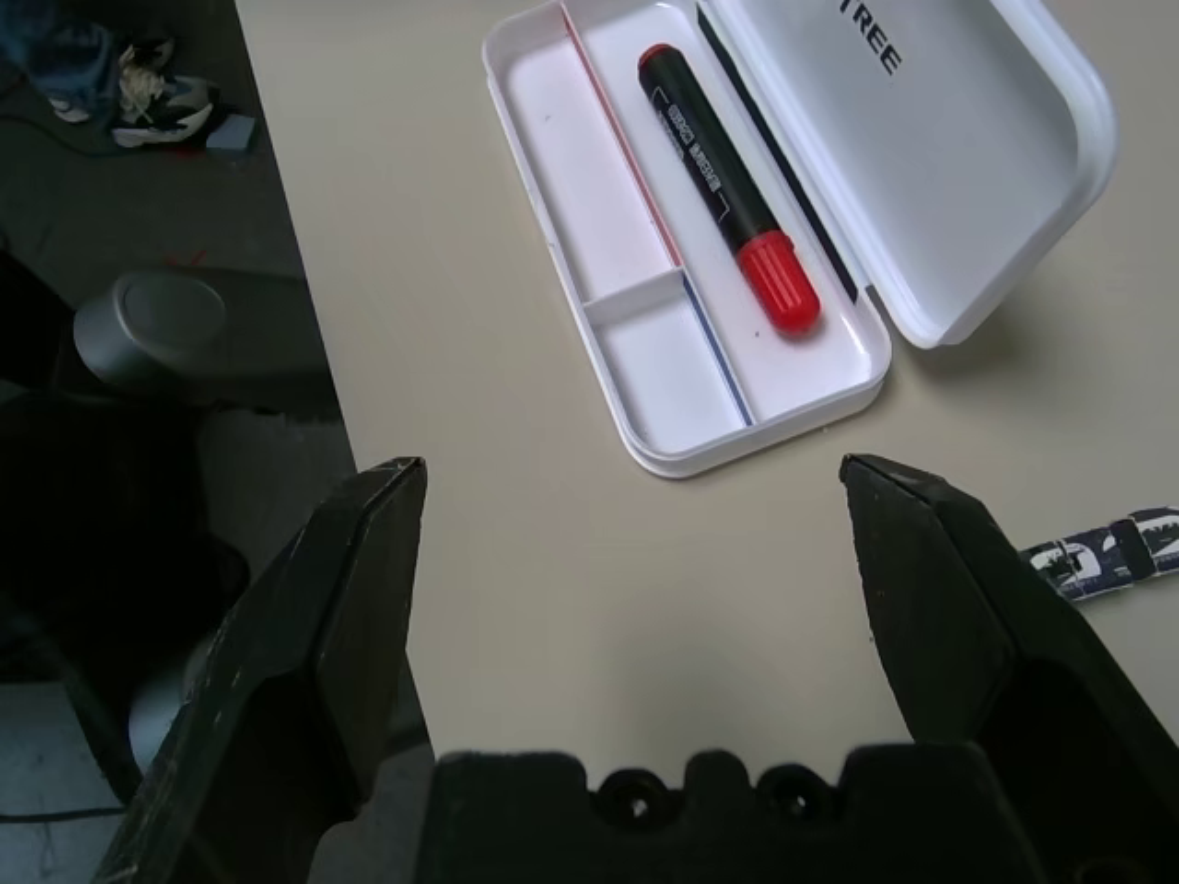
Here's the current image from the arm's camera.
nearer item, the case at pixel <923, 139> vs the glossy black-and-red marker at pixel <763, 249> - the case
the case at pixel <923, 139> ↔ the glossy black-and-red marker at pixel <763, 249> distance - 6 cm
